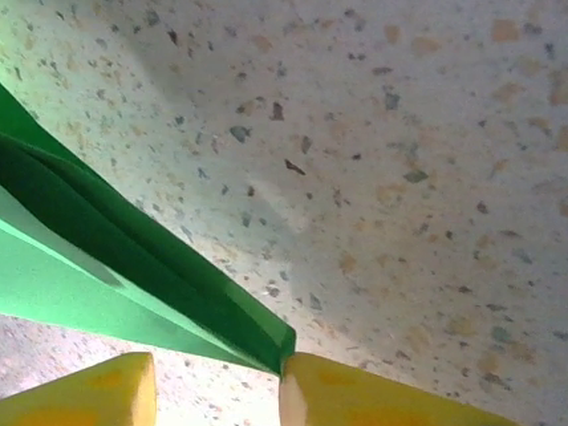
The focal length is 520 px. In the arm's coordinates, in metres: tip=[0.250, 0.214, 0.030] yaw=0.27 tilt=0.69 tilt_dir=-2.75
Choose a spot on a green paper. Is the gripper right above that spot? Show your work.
Green paper: pixel (13, 230)
Going straight down, the gripper lands at: (233, 361)
Offset right in the picture ≈ -0.037 m
Offset up in the picture ≈ 0.024 m
Picture right, in the arm's axes = (cos(yaw), sin(yaw)) = (cos(0.27), sin(0.27)) = (0.964, 0.267)
Picture up, in the arm's axes = (-sin(yaw), cos(yaw)) = (-0.267, 0.964)
Move = offset right · picture right + offset up · picture up = -0.037 · (0.964, 0.267) + 0.024 · (-0.267, 0.964) = (-0.042, 0.013) m
New position = tip + move = (0.250, 0.214) + (-0.042, 0.013) = (0.208, 0.227) m
Distance to move = √((-0.042)² + 0.013²) = 0.044 m
Lined up (within 0.02 m)? 0.044 ≥ 0.02, so no
